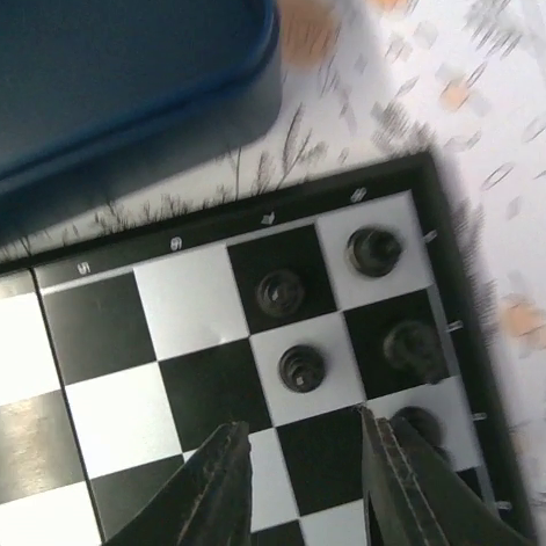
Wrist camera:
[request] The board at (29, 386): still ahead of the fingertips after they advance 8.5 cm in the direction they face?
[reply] No
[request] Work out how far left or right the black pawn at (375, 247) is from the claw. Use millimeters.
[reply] 18 mm right
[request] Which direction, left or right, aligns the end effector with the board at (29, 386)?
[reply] Left
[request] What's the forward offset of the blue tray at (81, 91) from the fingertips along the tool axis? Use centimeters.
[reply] 11.8 cm
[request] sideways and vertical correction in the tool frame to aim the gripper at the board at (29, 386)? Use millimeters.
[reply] 95 mm left and 33 mm down
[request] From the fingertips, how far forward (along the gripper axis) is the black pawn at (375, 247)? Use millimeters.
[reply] 78 mm
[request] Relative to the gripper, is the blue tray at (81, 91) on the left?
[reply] Yes
